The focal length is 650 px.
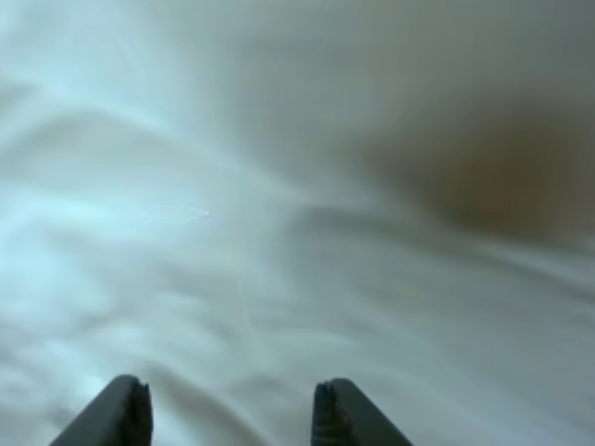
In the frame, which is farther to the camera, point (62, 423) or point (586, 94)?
point (62, 423)

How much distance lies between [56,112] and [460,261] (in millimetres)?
114

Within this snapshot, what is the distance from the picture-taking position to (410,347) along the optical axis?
0.162 metres

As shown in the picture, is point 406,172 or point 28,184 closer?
point 406,172

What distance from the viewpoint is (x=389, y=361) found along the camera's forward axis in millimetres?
166

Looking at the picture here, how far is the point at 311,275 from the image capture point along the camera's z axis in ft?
0.541

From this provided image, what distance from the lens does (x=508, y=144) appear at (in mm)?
138

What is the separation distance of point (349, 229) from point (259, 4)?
0.186 feet

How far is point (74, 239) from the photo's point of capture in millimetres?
189

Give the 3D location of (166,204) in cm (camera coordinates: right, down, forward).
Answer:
(-3.6, -0.5, 17.3)

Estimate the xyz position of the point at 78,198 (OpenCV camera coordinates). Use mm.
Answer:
(-64, -7, 183)

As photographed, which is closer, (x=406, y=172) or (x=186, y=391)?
(x=406, y=172)

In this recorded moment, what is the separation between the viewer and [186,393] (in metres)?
0.193

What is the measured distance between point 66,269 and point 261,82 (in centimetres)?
9.0

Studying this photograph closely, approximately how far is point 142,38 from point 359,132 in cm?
6.0

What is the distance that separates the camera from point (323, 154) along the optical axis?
15.3 cm

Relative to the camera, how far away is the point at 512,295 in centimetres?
14.9

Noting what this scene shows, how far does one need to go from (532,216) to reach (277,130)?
0.059 meters

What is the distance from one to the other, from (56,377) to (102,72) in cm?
10.6

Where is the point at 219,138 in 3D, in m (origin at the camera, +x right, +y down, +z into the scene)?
(-0.020, -0.021, 0.160)

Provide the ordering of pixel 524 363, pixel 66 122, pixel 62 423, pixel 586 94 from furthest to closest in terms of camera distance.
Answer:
pixel 62 423 → pixel 66 122 → pixel 524 363 → pixel 586 94

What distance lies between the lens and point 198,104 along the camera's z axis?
0.522 feet

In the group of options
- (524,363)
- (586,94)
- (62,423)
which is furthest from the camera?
(62,423)
